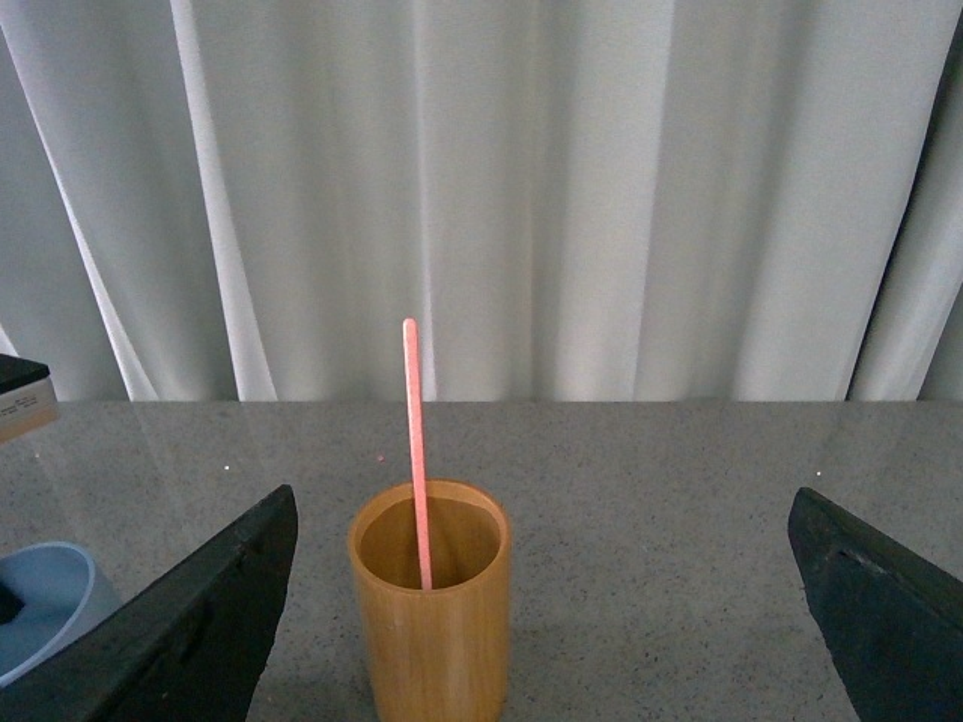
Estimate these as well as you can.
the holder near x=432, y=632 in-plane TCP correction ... Left by 3.1cm; down by 17.5cm.
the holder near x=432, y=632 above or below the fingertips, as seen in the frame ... Below.
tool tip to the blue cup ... 33.1cm.
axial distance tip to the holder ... 10.3cm.
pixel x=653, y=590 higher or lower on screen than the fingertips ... Lower.
